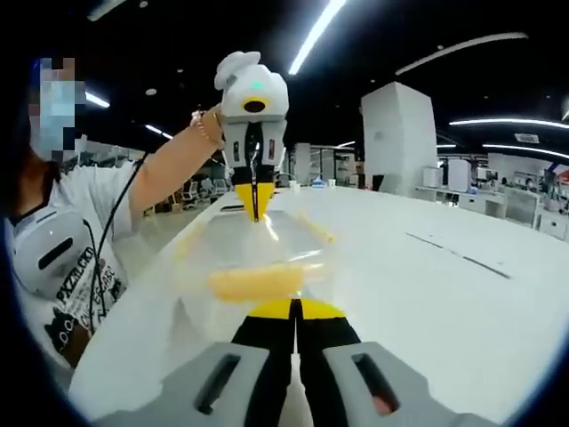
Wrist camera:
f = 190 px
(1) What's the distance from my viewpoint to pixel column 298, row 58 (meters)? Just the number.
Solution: 1.918
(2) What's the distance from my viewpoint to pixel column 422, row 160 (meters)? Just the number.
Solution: 2.590
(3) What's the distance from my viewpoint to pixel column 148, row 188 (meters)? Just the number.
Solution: 0.277
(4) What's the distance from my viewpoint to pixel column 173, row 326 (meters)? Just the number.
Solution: 0.136
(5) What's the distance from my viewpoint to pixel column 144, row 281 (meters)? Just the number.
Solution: 0.204
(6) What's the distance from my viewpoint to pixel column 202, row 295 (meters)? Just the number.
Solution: 0.194
